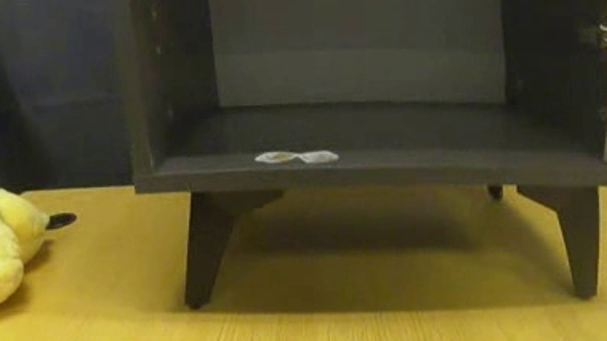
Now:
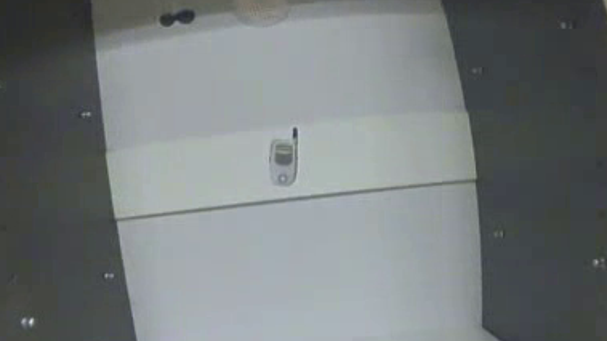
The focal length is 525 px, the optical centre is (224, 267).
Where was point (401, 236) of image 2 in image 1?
out of view
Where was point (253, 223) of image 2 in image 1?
out of view
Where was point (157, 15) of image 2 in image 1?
out of view
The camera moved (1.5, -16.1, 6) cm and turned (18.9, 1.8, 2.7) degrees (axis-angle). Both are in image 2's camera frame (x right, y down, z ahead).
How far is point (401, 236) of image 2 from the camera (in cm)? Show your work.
In image 1: out of view, so can't triangulate
Depth by eye ≈ 24.6 cm
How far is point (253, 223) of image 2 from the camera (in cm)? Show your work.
In image 1: out of view, so can't triangulate
Depth by eye ≈ 25.2 cm
